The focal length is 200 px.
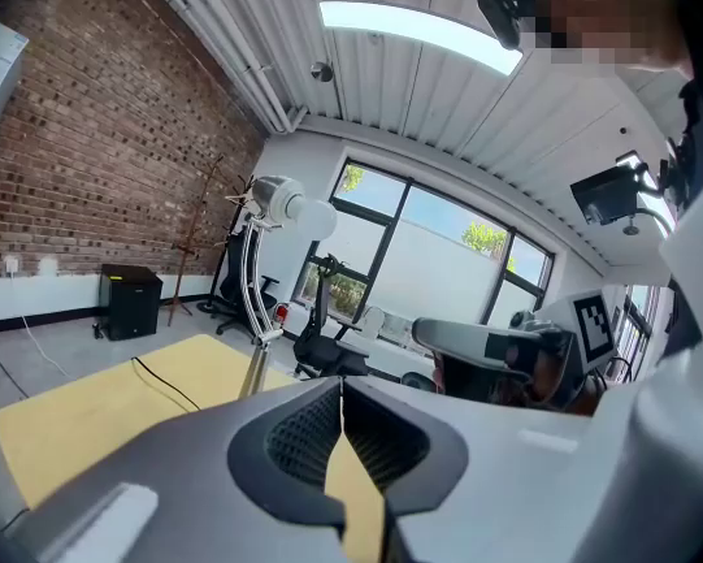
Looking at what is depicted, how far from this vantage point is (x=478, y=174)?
2.073 metres

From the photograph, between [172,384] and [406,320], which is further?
[406,320]

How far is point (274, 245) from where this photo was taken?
2.333m

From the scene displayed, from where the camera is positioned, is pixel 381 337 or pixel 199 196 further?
pixel 381 337

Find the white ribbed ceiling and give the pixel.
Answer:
(360, 98)

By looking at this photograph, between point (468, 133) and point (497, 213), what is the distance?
49.45 inches

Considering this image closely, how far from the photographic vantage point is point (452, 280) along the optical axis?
2520 mm

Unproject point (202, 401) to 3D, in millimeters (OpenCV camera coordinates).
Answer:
(-312, 254, 309)

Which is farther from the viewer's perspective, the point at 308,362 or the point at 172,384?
the point at 308,362

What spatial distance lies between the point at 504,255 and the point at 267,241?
330.2 cm

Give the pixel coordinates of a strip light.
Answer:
(419, 34)

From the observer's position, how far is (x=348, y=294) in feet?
8.597

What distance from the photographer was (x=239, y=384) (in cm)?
42.2

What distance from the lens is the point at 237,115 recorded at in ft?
5.261

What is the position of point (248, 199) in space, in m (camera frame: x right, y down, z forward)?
(-1.243, -1.006, 2.109)

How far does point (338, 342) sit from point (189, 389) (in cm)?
98.8

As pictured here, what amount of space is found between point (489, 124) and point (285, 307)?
2.915 m

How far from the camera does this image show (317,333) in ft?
4.326

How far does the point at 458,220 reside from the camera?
2532 mm
